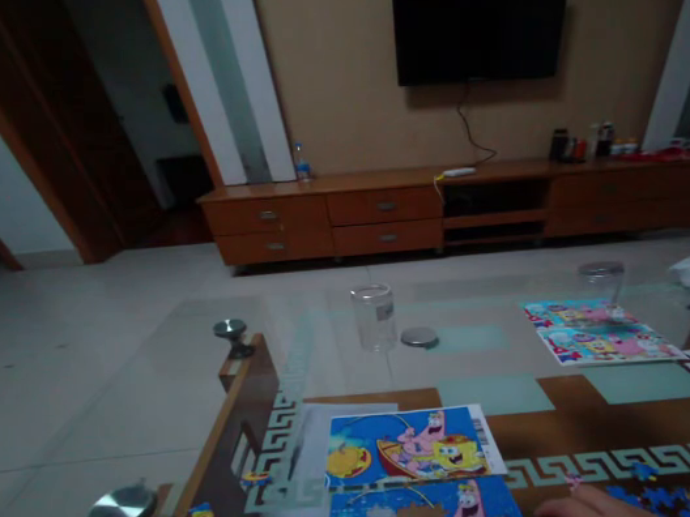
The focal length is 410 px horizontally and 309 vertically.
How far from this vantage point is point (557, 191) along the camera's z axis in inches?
65.51

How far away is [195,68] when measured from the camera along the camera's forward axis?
1.786 m

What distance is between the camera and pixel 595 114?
6.483 ft

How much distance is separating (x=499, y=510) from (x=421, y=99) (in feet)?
6.604

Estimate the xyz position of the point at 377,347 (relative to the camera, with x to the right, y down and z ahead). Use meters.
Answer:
(0.047, 0.169, 0.565)

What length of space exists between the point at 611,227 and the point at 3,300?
277.2 centimetres

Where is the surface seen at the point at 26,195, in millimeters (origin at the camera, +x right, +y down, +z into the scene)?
(-1458, -366, 2148)

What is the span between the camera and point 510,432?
69.9 centimetres

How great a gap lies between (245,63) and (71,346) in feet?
5.016

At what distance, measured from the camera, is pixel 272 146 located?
1937 millimetres

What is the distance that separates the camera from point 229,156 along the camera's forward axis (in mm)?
1938

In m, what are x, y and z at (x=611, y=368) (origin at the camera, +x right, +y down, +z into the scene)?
(0.323, 0.174, 0.443)

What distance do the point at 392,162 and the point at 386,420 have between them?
1.802m

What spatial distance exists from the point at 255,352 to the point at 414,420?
1.347 ft

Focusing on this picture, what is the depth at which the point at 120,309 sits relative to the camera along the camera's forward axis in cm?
178.2

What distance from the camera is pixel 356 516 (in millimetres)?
299

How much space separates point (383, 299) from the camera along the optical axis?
517mm
